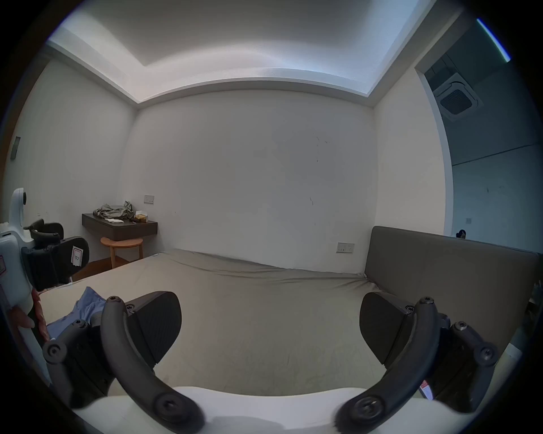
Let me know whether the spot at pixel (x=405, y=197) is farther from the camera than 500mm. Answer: Yes
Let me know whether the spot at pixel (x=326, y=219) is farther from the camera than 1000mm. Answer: Yes
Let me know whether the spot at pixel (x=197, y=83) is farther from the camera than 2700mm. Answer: No
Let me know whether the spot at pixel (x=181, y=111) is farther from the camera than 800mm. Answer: Yes
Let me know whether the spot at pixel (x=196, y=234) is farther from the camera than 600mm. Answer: Yes
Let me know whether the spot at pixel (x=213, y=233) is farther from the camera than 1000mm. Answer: Yes
